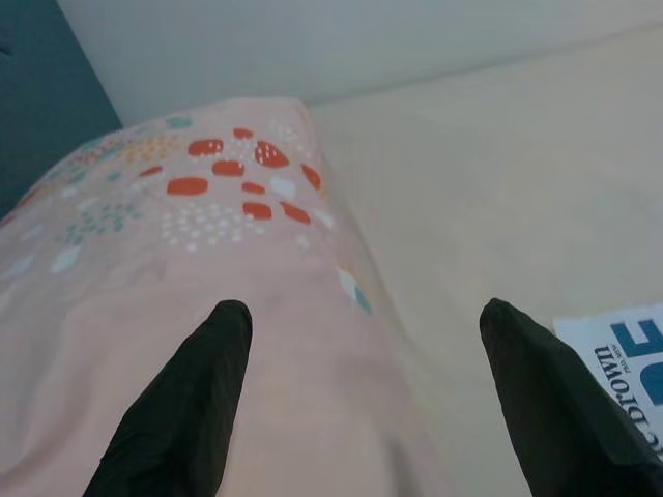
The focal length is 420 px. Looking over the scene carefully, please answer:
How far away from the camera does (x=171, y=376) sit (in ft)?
0.24

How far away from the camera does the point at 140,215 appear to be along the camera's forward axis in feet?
0.87

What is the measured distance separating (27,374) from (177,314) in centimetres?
6.0

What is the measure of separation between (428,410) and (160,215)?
0.678ft

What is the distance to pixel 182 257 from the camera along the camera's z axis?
0.23 metres

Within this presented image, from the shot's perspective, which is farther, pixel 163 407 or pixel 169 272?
pixel 169 272

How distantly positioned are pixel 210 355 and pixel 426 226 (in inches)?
14.37

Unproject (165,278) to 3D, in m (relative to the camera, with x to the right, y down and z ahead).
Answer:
(-0.085, 0.015, 0.212)

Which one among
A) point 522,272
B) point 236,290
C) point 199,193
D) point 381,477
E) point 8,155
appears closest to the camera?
point 381,477

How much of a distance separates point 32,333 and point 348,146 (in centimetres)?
50.5

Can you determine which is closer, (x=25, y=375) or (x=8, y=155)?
(x=25, y=375)

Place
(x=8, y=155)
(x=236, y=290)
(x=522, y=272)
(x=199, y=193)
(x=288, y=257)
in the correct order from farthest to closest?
1. (x=8, y=155)
2. (x=522, y=272)
3. (x=199, y=193)
4. (x=288, y=257)
5. (x=236, y=290)

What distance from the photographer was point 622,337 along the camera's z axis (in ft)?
0.82

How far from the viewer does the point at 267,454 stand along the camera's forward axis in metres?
0.15

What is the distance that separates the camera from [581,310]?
29.7cm

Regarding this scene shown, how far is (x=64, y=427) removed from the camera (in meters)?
0.14

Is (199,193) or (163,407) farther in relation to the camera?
(199,193)

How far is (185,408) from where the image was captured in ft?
0.22

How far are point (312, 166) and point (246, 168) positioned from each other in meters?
0.11

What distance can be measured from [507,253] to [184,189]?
0.882 feet

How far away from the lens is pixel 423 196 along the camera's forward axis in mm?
473

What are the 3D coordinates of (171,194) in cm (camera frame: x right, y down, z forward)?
(-11.0, -3.7, 28.5)

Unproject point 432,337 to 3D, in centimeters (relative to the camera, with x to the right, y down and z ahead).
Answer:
(7.3, 6.5, 31.0)
